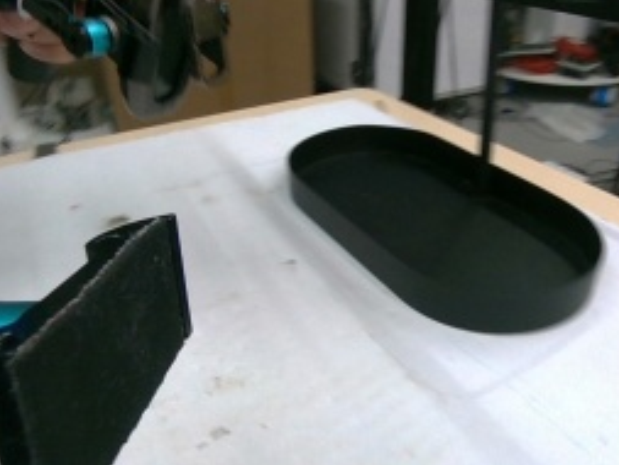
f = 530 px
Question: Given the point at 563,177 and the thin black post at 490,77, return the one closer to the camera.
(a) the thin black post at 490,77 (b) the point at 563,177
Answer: a

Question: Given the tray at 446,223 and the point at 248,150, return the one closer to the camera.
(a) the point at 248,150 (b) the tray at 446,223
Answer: b

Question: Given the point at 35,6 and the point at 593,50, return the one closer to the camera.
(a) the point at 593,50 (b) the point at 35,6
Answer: b

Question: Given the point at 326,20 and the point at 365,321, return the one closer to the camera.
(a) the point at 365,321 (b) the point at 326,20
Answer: a

